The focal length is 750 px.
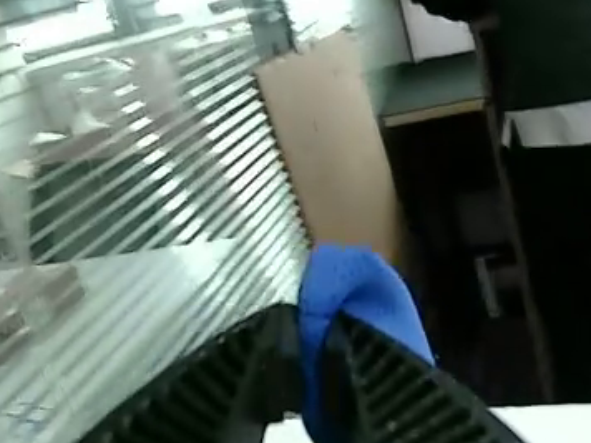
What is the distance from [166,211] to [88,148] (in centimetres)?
16.3

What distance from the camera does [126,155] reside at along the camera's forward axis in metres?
1.05

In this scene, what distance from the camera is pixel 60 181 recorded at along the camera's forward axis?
3.037 ft

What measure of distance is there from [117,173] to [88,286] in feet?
0.57

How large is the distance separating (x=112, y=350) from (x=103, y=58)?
408 millimetres

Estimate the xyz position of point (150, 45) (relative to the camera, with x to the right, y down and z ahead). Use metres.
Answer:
(-0.224, -0.273, 1.174)

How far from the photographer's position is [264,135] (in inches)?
56.98

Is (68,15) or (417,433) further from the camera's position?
(68,15)

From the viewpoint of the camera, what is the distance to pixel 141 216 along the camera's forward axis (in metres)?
1.05

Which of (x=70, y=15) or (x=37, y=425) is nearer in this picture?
(x=37, y=425)

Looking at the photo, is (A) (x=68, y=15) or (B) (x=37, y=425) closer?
(B) (x=37, y=425)

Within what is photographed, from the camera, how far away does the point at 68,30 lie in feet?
3.31

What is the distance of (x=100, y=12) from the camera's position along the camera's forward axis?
42.60 inches

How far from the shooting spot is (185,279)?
3.611 feet

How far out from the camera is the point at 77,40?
3.348 ft

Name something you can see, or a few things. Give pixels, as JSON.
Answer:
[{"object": "blue shirt", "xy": [351, 299]}]

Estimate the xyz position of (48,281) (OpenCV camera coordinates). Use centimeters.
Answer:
(-27.7, 6.7, 87.0)

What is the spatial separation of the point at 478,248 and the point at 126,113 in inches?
47.83
